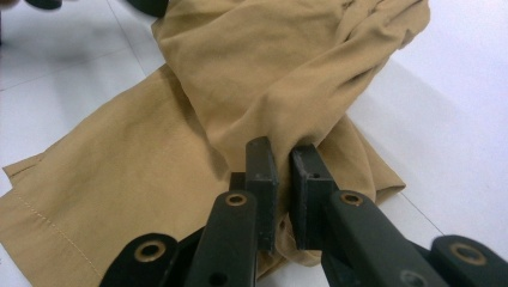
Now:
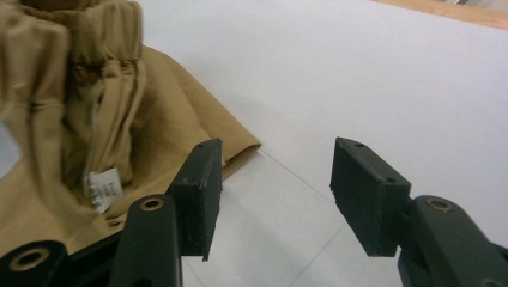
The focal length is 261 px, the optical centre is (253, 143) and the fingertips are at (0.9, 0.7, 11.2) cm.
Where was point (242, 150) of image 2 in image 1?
[382, 188]
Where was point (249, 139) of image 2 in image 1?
[392, 179]
